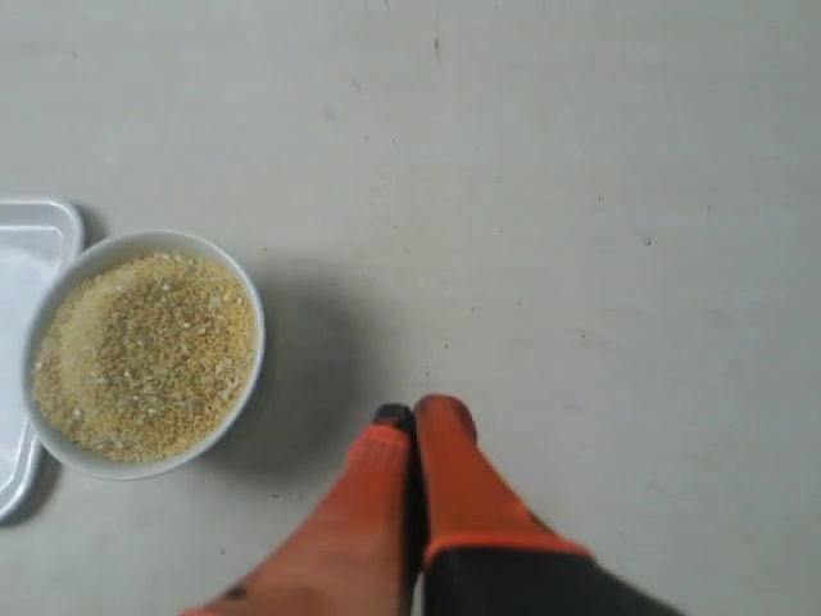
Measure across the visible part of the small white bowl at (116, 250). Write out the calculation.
Real size ≈ 12.4 cm
Edge pixels: (143, 232), (143, 478)
Size in the image = 478 - 232 = 246 px
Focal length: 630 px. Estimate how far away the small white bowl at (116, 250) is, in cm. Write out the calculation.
Distance from the camera = focal length · real size / size in the image = 630 · 12.4 / 246 = 31.8 cm
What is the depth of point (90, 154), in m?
0.416
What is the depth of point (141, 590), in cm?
33.5
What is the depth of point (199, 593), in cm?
33.1
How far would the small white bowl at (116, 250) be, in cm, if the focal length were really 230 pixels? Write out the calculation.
Distance from the camera = focal length · real size / size in the image = 230 · 12.4 / 246 = 11.6 cm
